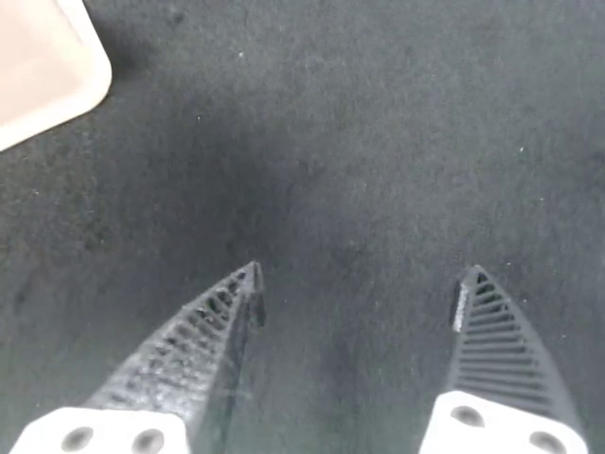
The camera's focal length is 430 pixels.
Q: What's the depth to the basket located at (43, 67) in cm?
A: The depth is 16.6 centimeters.
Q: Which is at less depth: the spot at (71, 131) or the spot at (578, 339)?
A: The spot at (578, 339) is the nearer one.
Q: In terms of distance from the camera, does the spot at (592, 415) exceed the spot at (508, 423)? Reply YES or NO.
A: YES
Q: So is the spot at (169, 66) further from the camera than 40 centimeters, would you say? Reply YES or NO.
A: NO
